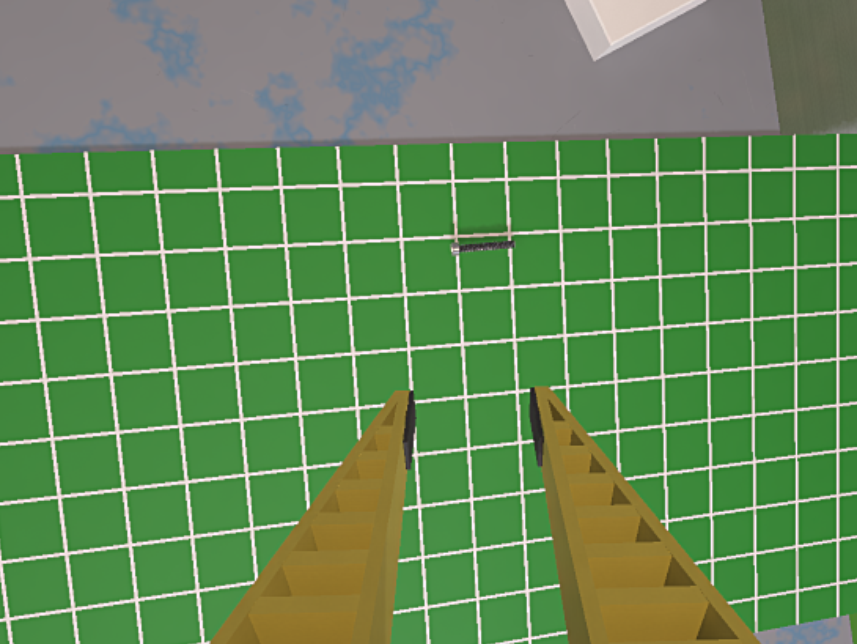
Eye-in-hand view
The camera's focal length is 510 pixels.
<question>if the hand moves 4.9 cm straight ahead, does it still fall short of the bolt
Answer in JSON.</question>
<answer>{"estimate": true}</answer>
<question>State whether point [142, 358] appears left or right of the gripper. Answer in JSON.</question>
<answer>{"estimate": "left"}</answer>
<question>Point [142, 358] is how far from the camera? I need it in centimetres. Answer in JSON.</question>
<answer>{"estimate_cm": 22.2}</answer>
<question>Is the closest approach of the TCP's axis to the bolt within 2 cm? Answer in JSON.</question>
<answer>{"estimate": true}</answer>
